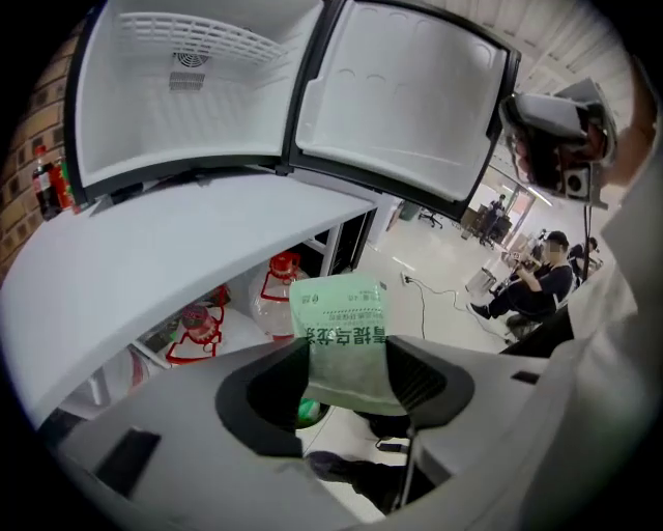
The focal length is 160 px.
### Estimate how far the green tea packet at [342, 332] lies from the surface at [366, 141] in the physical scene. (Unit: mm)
304

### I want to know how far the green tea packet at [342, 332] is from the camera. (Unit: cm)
9.0

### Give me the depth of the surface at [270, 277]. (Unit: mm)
460

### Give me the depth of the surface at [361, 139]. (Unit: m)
0.235

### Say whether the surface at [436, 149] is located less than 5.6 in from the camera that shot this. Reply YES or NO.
NO

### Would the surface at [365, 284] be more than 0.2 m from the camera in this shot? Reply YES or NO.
NO

